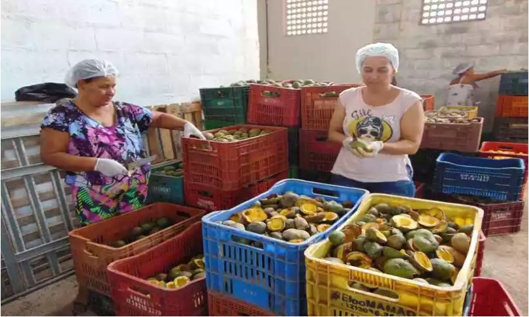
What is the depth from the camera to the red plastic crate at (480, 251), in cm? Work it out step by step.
Edges: (482, 231), (476, 276)
Physical size parallel to the image plane ≈ 22.7 cm
Apparent size = √((482 − 476)² + (276 − 231)²) = 45 px
Focal length ≈ 380 px
Distance from the camera = focal length × physical size / apparent size = 380 × 22.7 / 45 = 191.7 cm
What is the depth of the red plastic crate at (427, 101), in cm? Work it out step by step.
Edges: (427, 94), (427, 111)
Physical size parallel to the image plane ≈ 17.2 cm
Apparent size = 111 − 94 = 17 px
Distance from the camera = focal length × physical size / apparent size = 380 × 17.2 / 17 = 384.5 cm
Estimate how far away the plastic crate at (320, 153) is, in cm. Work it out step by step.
Edges: (320, 130), (320, 171)
Physical size parallel to the image plane ≈ 28.6 cm
Apparent size = 171 − 130 = 41 px
Distance from the camera = focal length × physical size / apparent size = 380 × 28.6 / 41 = 265.1 cm
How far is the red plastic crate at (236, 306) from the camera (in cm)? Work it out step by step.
Edges: (208, 314), (276, 315)
Physical size parallel to the image plane ≈ 24.2 cm
Apparent size = √((276 − 208)² + (315 − 314)²) = 68 px
Distance from the camera = focal length × physical size / apparent size = 380 × 24.2 / 68 = 135.2 cm
